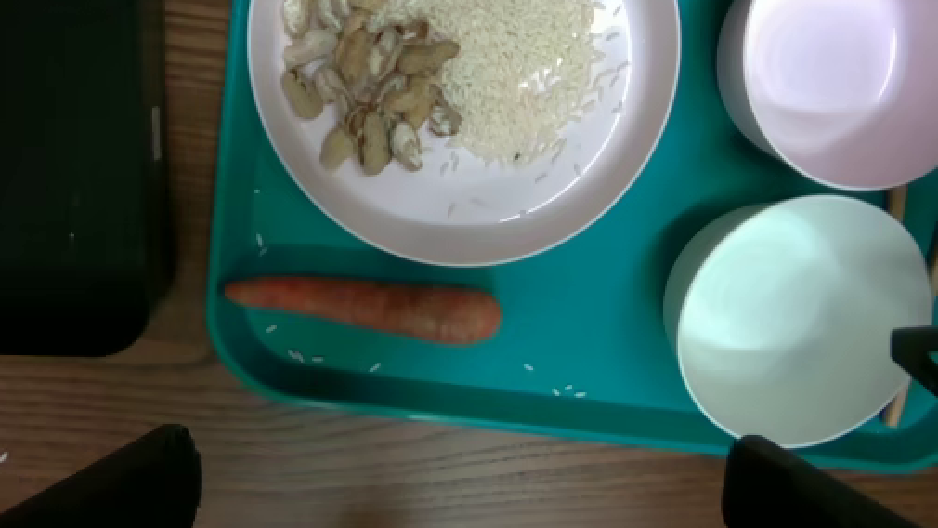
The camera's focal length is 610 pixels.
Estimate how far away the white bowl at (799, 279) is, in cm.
28.8
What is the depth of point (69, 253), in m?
0.281
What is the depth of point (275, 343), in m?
0.299
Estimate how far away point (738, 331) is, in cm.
31.6
